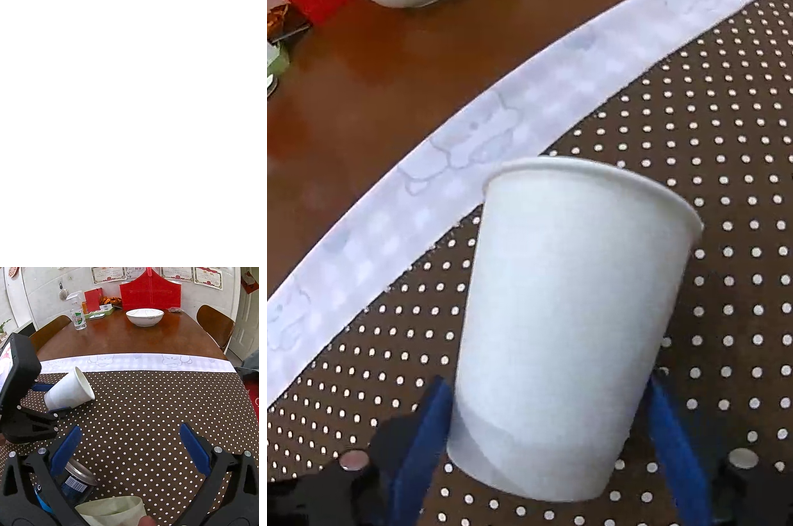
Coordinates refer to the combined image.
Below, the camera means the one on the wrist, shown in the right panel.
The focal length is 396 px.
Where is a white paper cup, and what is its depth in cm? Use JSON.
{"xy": [569, 315], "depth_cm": 9.4}
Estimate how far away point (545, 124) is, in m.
0.204
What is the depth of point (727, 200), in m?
0.154
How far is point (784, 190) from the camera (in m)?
0.146
